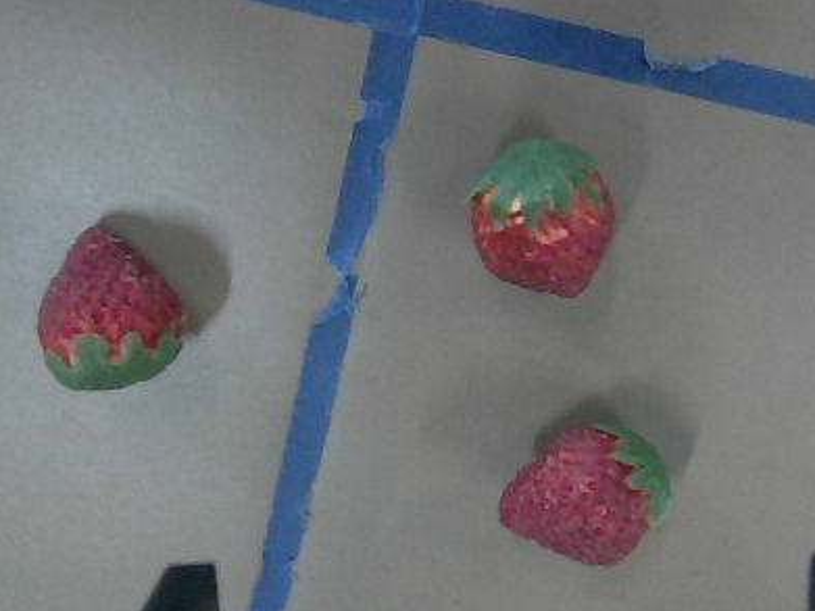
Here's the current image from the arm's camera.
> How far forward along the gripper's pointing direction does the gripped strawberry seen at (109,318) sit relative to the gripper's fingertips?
Roughly 1.9 inches.
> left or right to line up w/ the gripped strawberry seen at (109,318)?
Left.
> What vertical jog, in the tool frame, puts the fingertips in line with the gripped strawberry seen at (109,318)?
1.4 inches up.
